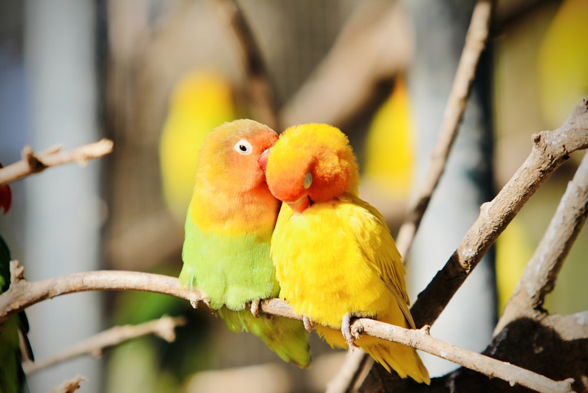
range to the green lovebird near [237, 236]: 0.41 m
the yellow lovebird near [336, 245] distance from lens: 0.38 m
the surface at [558, 141] depth value: 0.35 m
the thin twig near [110, 340] camera range: 0.50 m
camera depth of the surface at [537, 330]: 0.43 m
the yellow lovebird near [336, 245] distance from the surface at [558, 141]: 0.11 m
